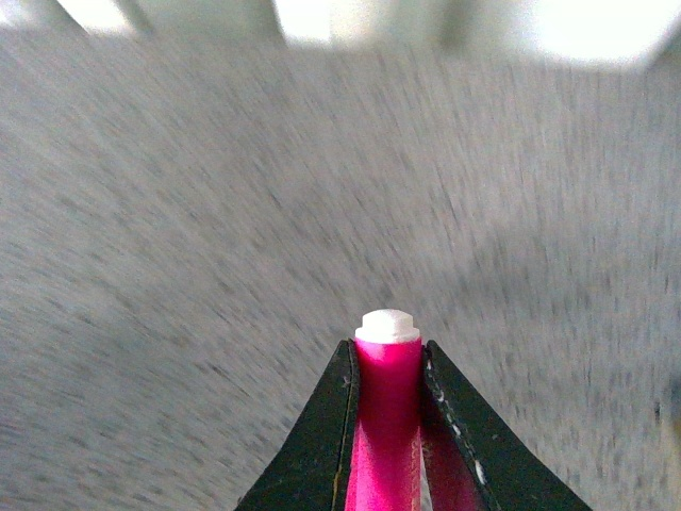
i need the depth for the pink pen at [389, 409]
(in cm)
Its depth is about 8.6cm.
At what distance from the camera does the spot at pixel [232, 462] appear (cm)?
Close to 15.2cm.
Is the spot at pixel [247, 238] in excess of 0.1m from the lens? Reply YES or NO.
YES
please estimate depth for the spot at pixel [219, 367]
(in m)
0.164m, roughly.
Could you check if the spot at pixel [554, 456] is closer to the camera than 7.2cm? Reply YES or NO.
NO
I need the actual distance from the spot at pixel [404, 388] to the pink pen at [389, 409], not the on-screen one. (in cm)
I'd say 0.5cm.
